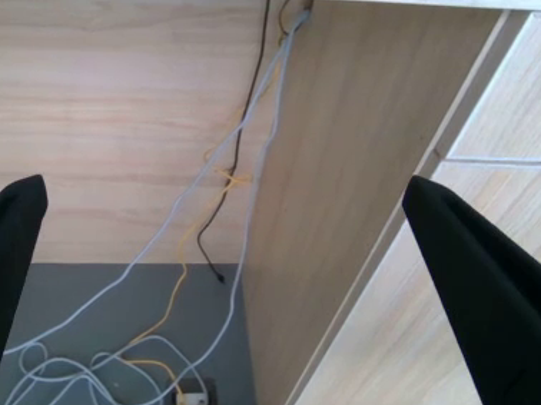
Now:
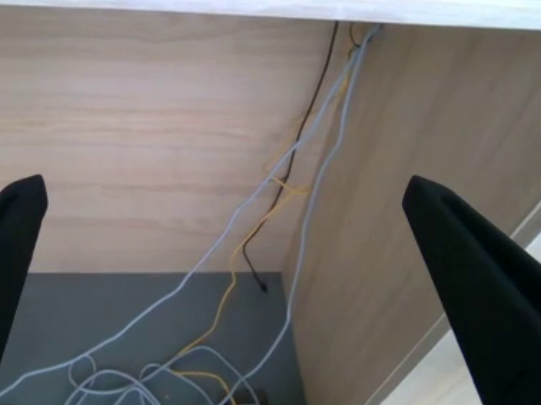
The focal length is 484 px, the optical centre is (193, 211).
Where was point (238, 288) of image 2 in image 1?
[189, 279]
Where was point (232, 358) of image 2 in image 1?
[183, 348]
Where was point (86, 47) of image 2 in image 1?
[22, 35]
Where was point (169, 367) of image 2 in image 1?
[120, 355]
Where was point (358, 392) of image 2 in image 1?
[289, 380]
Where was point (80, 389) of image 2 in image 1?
[30, 377]
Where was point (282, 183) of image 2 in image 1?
[228, 174]
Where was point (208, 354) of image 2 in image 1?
[160, 343]
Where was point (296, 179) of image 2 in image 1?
[242, 170]
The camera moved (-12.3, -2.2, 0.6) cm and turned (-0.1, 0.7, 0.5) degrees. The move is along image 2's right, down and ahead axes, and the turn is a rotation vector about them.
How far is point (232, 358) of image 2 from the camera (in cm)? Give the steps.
In image 1: (183, 348)
Lens distortion: small
Corrected for the turn = (183, 348) rotated by (0.1, -0.7, -0.5) degrees = (178, 347)
Parallax in x = 178 - 232 = -54 px
Pixels from centre = 178 - 193 = -15 px
Depth = (focal length · move right - pixels from centre · move ahead) / parallax = (484 · (-12.3) - (-15) · 0.6) / (-54) = (-5953.2 - (-9)) / (-54) = -5944.2 / (-54) = 110.1 cm
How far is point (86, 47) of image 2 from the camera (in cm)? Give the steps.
In image 1: (22, 35)
Lens distortion: small
Corrected for the turn = (22, 35) rotated by (0.1, -0.7, -0.5) degrees = (14, 35)
Parallax in x = 14 - 86 = -72 px
Pixels from centre = 14 - 193 = -179 px
Depth = (focal length · move right - pixels from centre · move ahead) / parallax = (484 · (-12.3) - (-179) · 0.6) / (-72) = (-5953.2 - (-107.4)) / (-72) = -5845.8 / (-72) = 81.2 cm
